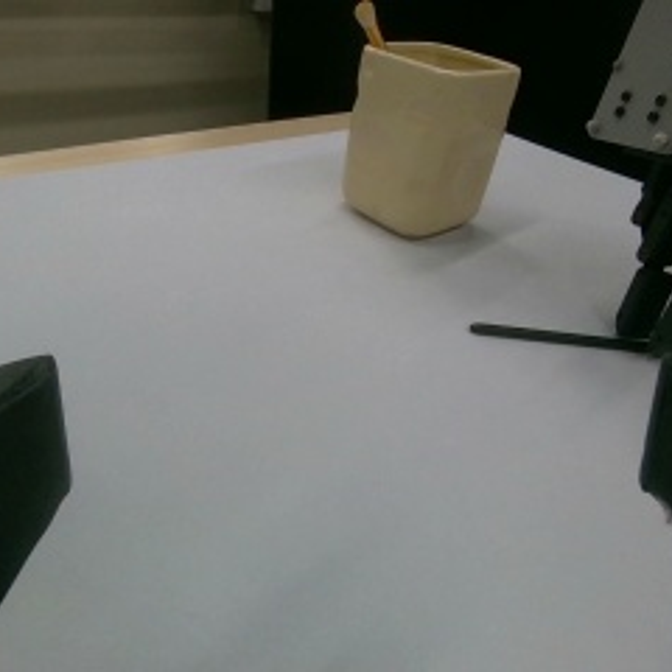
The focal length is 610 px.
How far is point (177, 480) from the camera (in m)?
0.223
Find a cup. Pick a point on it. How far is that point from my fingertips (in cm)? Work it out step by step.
Where the fingertips would meet: at (345, 376), depth ≈ 11.4 cm
Cup: at (435, 93), depth ≈ 35.6 cm
Forward = object depth - fingertip depth = 35.6 - 11.4 = 24.2 cm
Right of the fingertips ≈ 7.3 cm
Down from the fingertips ≈ -15.0 cm
Total distance = √(forward² + right² + down²) = √(24.2² + 7.3² + (-15.0)²) = 29.4 cm
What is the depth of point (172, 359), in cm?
28.0
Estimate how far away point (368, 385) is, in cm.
28.2
